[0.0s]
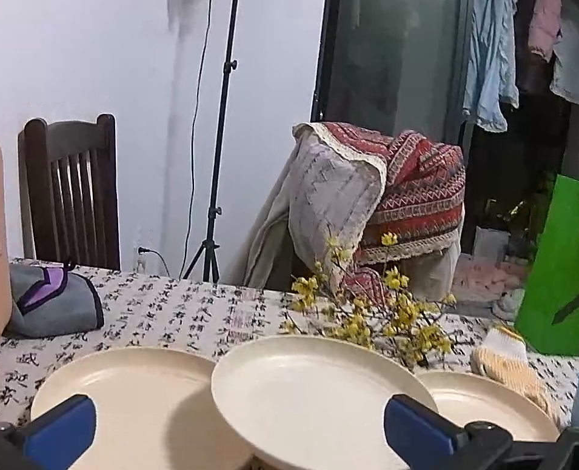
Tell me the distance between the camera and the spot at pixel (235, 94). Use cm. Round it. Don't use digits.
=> One hundred seventy-one centimetres
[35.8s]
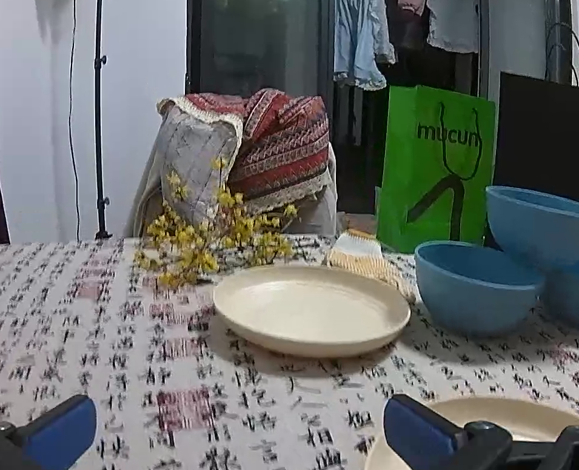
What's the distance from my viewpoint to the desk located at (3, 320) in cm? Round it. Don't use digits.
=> Forty centimetres
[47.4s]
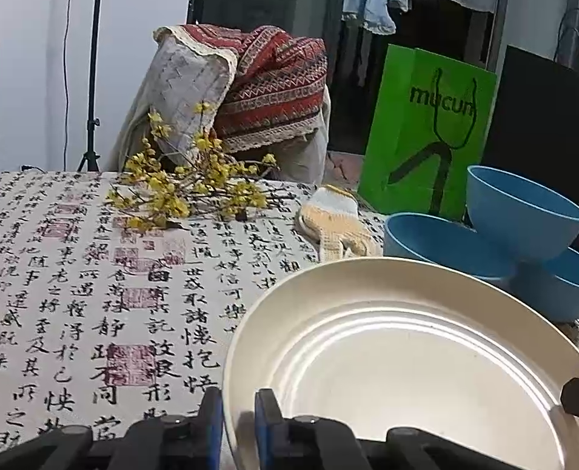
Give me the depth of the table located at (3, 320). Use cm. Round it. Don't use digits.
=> Thirty-two centimetres
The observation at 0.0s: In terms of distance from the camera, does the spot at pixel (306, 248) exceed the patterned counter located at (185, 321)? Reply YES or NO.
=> YES
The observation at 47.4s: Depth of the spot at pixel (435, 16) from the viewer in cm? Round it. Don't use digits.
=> Three hundred twenty-four centimetres
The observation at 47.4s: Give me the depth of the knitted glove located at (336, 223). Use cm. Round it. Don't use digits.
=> Fifty-nine centimetres
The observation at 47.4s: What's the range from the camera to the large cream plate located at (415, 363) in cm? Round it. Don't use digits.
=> Twenty-one centimetres
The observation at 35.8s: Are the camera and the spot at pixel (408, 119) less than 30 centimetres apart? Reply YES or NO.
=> NO
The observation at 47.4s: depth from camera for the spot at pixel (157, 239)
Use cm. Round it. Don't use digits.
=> Fifty-one centimetres
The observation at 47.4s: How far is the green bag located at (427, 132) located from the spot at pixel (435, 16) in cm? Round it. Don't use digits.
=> Three hundred eighteen centimetres
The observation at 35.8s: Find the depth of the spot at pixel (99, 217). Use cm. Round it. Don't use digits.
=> One hundred seventy-three centimetres
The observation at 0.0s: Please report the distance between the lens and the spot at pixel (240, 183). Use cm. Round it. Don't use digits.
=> One hundred eighty-one centimetres
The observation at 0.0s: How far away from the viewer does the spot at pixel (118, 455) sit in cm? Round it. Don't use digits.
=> Thirty-one centimetres
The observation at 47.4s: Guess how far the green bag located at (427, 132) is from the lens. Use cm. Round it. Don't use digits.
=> Sixty-eight centimetres
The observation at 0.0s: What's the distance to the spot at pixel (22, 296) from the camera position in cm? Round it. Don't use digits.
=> Forty-seven centimetres
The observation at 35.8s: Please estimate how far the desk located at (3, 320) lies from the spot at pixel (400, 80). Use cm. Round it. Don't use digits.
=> Three hundred nineteen centimetres
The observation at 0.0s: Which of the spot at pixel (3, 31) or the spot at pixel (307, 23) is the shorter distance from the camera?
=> The spot at pixel (3, 31)
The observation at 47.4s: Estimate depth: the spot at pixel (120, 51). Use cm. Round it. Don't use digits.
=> One hundred sixty-one centimetres
